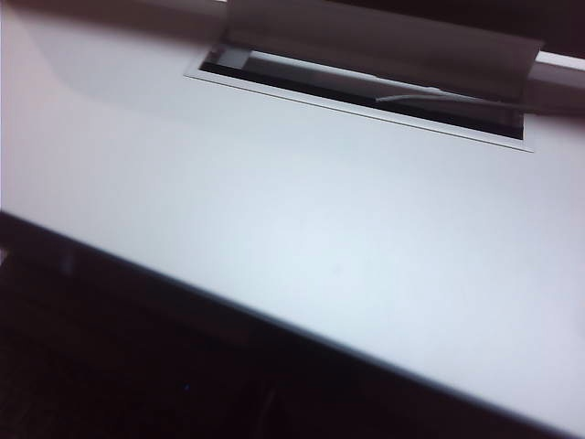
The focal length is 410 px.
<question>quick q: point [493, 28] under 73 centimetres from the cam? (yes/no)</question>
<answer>Yes</answer>
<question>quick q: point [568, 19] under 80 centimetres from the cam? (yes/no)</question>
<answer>Yes</answer>
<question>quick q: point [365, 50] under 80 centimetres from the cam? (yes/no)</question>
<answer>Yes</answer>
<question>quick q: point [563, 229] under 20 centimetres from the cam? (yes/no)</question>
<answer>No</answer>
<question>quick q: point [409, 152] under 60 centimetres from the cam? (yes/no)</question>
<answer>Yes</answer>
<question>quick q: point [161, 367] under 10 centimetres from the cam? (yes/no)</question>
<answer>No</answer>
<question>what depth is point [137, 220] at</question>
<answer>38.3 centimetres</answer>
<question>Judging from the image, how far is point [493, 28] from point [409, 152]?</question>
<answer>17.6 centimetres</answer>
